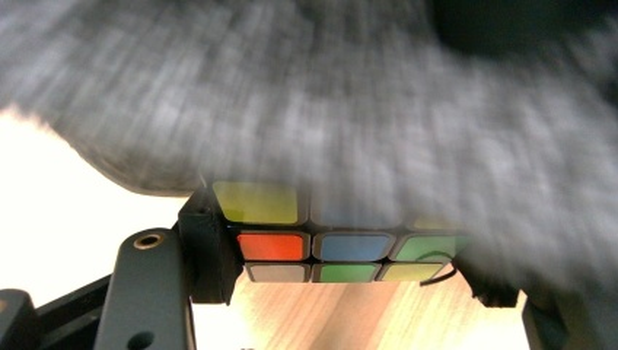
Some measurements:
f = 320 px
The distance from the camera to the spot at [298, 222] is 8.3 cm.
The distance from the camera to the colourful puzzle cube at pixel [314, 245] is 9.0 cm.
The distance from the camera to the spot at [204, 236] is 7.8 cm.
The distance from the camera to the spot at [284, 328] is 14.2 cm.
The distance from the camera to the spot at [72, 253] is 16.1 cm.
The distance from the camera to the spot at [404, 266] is 9.7 cm.
